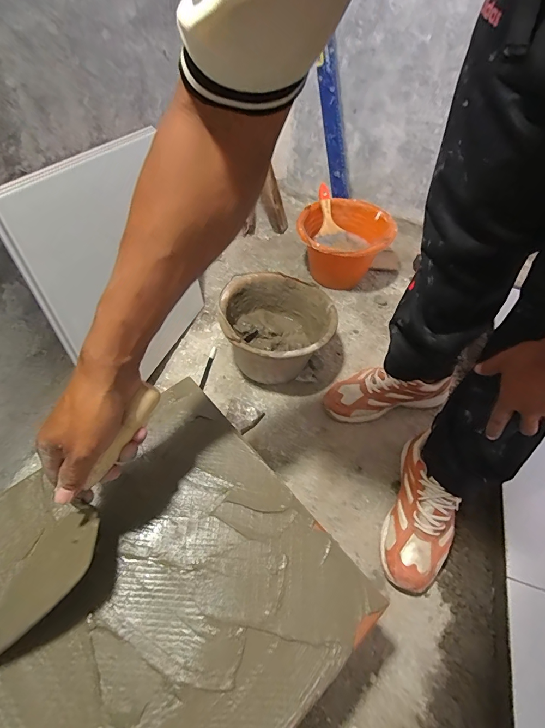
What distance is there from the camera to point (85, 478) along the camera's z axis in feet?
1.185

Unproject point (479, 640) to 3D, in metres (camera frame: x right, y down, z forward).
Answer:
(0.328, 0.438, 0.594)

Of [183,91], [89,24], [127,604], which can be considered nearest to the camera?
[183,91]

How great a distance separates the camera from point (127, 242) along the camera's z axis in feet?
1.056

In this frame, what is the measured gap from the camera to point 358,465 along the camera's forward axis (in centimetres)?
77.4

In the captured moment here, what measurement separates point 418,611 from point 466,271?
559 millimetres

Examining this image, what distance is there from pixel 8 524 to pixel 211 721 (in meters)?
0.311

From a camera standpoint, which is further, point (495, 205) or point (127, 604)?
point (495, 205)

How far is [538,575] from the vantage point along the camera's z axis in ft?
3.778

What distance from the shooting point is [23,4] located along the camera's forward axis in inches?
17.73

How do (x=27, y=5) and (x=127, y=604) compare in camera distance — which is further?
(x=27, y=5)

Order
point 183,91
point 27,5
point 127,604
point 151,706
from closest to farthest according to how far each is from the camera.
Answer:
point 183,91, point 151,706, point 127,604, point 27,5

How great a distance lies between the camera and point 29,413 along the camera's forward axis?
26.20 inches

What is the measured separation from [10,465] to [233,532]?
0.462 metres

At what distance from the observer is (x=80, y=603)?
411mm

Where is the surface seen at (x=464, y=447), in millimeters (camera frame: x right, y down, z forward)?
(315, 136, 615)

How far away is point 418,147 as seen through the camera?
1.194 m

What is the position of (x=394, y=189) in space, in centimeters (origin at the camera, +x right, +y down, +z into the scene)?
(41.7, -59.8, 128.3)

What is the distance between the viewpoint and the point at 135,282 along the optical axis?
0.322m

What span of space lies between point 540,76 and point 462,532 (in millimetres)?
693

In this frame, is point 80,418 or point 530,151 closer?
point 80,418

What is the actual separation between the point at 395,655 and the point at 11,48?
98.4 centimetres

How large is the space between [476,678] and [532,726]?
78 millimetres
